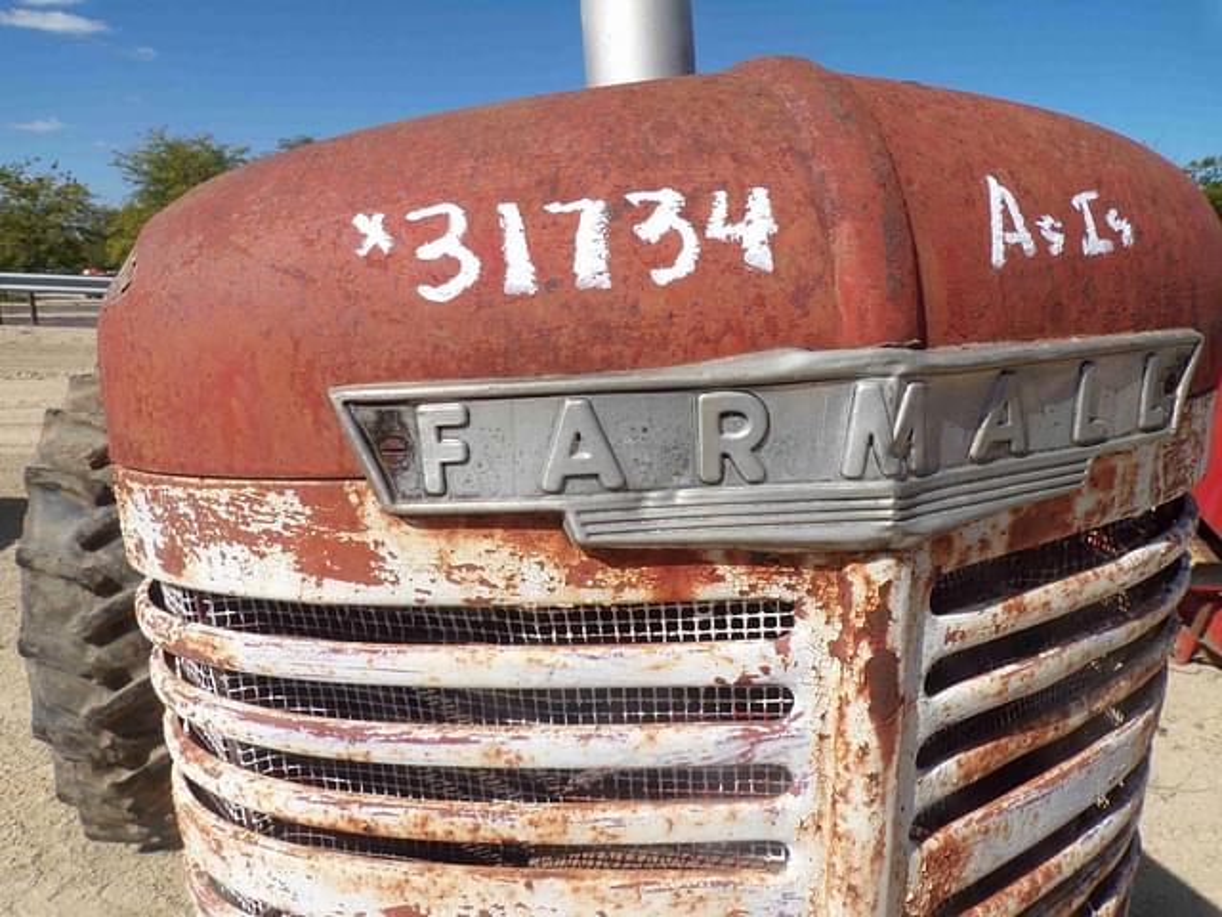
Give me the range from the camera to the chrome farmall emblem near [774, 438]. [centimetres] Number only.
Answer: 75.8
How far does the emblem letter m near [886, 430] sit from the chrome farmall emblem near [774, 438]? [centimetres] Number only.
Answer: 5.2
